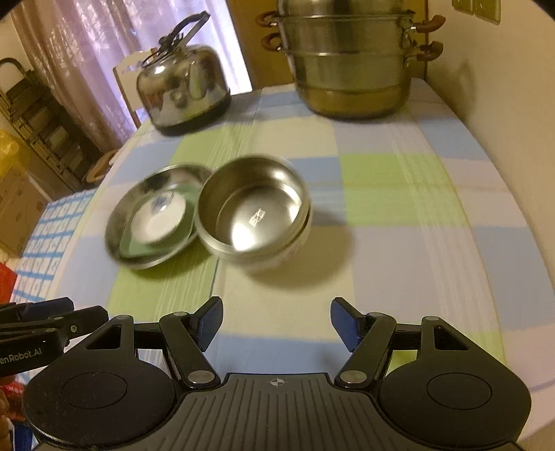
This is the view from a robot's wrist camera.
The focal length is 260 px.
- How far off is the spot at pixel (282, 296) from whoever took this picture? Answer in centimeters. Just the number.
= 28.3
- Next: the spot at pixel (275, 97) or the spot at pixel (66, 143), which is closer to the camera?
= spot at pixel (275, 97)
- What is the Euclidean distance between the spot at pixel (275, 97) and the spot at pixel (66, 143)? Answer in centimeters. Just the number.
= 211.1
